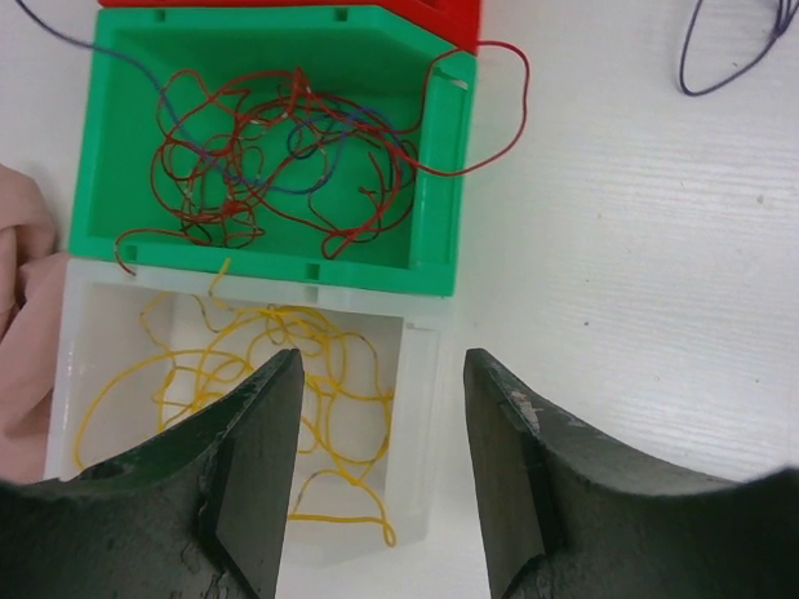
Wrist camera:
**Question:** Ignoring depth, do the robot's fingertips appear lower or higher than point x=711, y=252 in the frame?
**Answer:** lower

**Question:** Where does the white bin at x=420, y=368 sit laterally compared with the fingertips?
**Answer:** right 1.7 cm

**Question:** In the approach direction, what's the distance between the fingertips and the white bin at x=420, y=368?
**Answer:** 6.1 cm

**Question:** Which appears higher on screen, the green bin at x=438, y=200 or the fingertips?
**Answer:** the green bin at x=438, y=200

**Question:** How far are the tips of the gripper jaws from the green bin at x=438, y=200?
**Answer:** 13.5 cm

